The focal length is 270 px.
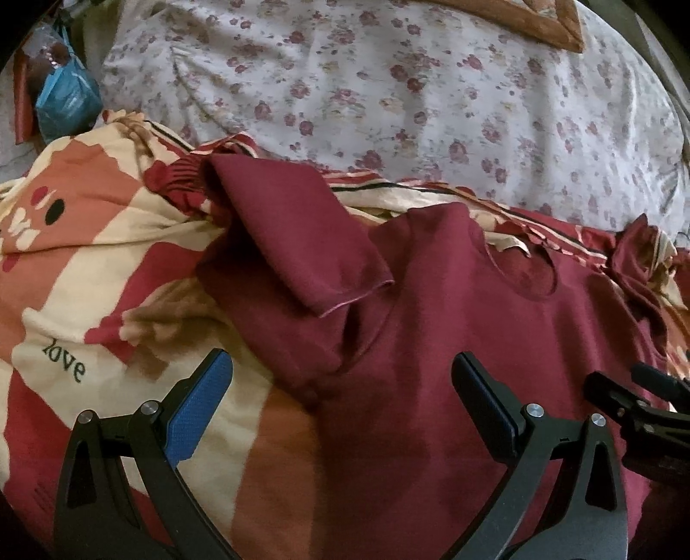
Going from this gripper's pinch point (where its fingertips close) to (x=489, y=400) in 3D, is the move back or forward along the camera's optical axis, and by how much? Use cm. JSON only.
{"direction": "back", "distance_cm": 5.7}

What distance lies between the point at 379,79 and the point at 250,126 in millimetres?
181

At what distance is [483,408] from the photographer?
76 millimetres

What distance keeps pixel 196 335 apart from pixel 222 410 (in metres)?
0.06

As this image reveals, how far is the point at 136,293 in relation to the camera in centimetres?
18.9

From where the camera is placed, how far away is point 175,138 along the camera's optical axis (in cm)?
30.3

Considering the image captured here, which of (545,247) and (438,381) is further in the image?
(545,247)

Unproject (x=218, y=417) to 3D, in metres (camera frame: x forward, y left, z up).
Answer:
(0.123, 0.068, -0.075)

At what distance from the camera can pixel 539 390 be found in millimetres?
133

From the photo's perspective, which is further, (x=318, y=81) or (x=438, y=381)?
(x=318, y=81)

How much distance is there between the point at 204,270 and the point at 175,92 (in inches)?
13.97

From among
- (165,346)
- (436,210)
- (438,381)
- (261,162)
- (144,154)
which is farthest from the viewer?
(144,154)

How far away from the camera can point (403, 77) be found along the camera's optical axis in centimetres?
26.1

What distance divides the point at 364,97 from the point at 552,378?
1.173 ft

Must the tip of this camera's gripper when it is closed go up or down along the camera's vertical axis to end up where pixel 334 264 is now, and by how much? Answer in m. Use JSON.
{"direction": "up", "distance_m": 0.046}

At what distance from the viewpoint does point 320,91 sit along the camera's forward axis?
0.924 ft

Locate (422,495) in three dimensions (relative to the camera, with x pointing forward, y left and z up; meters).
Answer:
(0.093, -0.039, -0.102)

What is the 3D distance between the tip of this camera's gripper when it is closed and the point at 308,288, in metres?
0.04

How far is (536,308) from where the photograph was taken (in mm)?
188

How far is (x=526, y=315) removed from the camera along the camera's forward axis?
18.2 centimetres

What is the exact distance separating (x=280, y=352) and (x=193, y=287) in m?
0.11

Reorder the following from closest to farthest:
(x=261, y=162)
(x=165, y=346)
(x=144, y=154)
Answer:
(x=165, y=346) < (x=261, y=162) < (x=144, y=154)

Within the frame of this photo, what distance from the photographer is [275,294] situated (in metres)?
0.15

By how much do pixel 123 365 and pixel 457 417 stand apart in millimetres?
230

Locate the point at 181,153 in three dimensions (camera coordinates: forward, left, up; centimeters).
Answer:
(30.2, 23.4, 18.8)

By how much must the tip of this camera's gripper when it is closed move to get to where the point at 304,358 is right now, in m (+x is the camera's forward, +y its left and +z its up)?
(0.006, 0.020, -0.005)
